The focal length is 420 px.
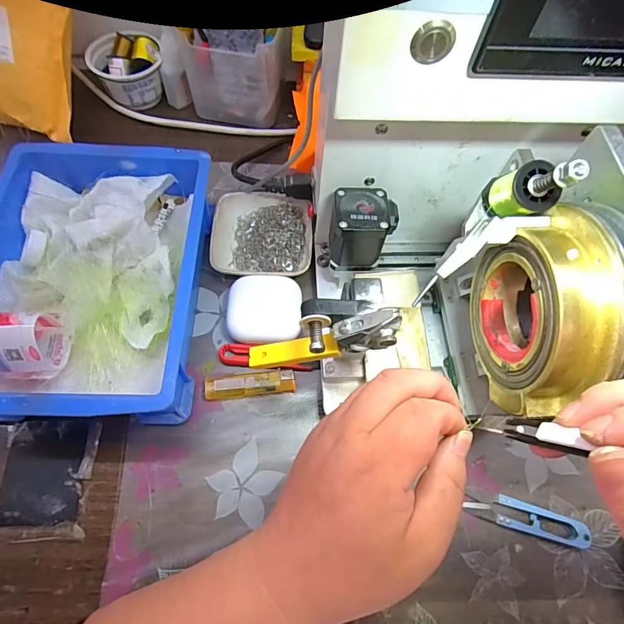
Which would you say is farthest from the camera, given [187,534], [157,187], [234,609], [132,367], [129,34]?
[129,34]

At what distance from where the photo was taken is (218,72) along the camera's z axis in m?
0.448

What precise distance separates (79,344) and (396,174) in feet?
0.982

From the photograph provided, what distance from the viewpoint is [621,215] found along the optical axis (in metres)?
0.210

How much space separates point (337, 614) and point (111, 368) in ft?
0.847

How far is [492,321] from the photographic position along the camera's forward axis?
26.9cm

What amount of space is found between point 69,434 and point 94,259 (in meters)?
0.146

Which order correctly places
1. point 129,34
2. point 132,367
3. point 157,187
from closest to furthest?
point 132,367, point 157,187, point 129,34

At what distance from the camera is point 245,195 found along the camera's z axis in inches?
17.04

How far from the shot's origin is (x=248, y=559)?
20.3 cm

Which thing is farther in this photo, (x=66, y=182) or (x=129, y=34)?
(x=129, y=34)

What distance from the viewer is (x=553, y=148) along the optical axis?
30.1 centimetres

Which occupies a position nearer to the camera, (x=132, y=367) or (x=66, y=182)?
(x=132, y=367)

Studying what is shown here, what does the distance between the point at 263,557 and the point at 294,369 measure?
0.602ft

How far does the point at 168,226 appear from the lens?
0.414 meters

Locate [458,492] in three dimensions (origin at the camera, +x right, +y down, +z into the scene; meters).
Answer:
(0.068, 0.084, 0.193)

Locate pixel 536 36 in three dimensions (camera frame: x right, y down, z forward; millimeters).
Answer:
(106, -131, 198)

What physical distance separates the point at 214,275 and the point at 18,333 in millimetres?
170

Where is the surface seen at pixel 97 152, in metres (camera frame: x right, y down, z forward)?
(-0.196, -0.146, 0.383)

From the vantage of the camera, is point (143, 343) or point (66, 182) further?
point (66, 182)

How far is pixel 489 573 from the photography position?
1.033 feet

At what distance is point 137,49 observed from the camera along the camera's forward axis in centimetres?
46.6

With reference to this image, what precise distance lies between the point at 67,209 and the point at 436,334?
1.178ft
